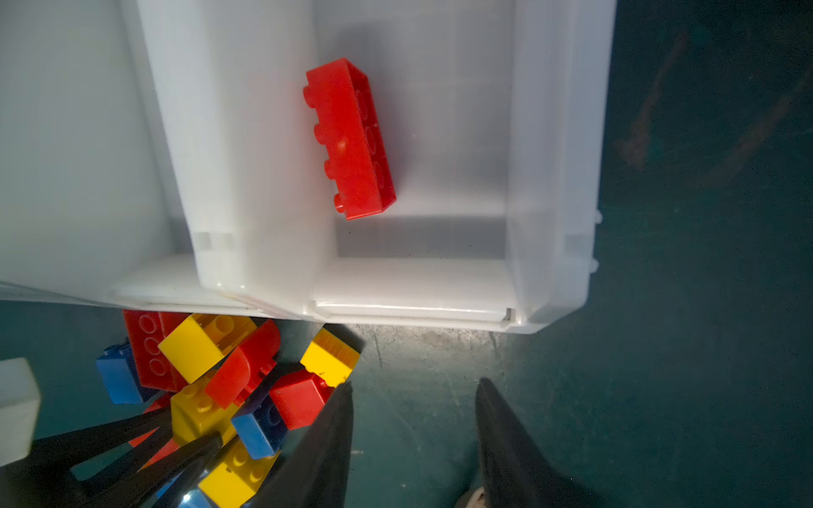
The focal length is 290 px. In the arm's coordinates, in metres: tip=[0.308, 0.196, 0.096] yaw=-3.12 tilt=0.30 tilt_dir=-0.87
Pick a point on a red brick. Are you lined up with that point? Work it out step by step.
Red brick: at (350, 138)
Spot straight below the gripper: (431, 293)
Offset right in the image: about -0.034 m
Offset up in the image: about 0.082 m
Image right, in the arm's axes = (cos(yaw), sin(yaw)) = (cos(-3.12), sin(-3.12)) = (-1.000, -0.022)
Image up, in the arm's axes = (-sin(yaw), cos(yaw)) = (0.022, -1.000)
Move = offset right * image right + offset up * image up = -0.034 * (-1.000, -0.022) + 0.082 * (0.022, -1.000) = (0.036, -0.081) m
New position = tip + move = (0.308, 0.196) + (0.036, -0.081) = (0.344, 0.115) m
Length of the move = sqrt(0.036^2 + (-0.081)^2) = 0.089 m
Lined up (within 0.02 m)? 0.089 >= 0.02, so no
